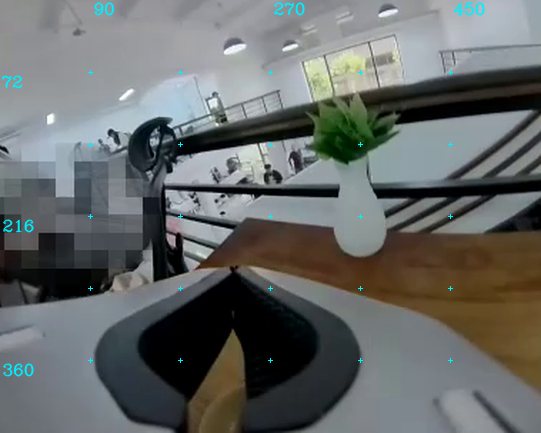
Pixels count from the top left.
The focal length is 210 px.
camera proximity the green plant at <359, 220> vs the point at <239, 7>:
The green plant at <359, 220>.
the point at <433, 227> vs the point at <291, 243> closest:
The point at <291, 243>.
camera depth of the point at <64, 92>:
8.2 feet.
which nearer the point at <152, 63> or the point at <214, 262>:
The point at <214, 262>.
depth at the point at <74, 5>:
4.9 feet.
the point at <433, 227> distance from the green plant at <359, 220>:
7.0 feet.
